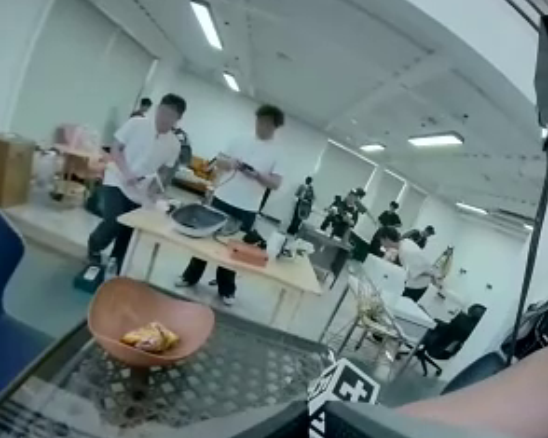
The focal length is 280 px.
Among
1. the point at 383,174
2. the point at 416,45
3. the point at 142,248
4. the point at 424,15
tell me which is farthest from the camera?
the point at 383,174

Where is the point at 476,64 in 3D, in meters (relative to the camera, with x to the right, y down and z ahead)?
(1.419, -1.204, 1.669)

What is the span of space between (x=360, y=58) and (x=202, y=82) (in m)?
3.08

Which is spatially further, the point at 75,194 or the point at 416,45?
the point at 75,194

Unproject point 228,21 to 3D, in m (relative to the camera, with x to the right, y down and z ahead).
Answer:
(-0.655, -2.622, 3.474)

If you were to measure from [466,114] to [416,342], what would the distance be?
2.66m

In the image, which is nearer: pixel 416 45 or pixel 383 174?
pixel 416 45

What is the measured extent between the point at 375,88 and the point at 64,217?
415.2cm

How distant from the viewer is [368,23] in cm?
229.5

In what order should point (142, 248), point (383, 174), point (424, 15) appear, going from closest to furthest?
point (424, 15)
point (142, 248)
point (383, 174)

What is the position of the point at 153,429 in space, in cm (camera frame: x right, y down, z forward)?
(-20.7, 32.8, 36.7)

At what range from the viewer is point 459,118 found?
3008mm

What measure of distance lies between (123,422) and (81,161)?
13.068ft

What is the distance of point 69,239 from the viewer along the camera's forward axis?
7.874ft

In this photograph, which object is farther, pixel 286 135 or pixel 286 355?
pixel 286 135

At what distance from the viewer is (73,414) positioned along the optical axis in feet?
1.09

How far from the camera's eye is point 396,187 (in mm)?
4565

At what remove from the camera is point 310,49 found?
3.36 m

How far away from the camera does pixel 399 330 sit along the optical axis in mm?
1534

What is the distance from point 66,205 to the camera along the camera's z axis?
131.03 inches

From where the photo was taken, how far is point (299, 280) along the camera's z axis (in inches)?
76.32

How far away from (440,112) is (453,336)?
2.68 metres

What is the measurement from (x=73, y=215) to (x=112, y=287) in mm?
3343
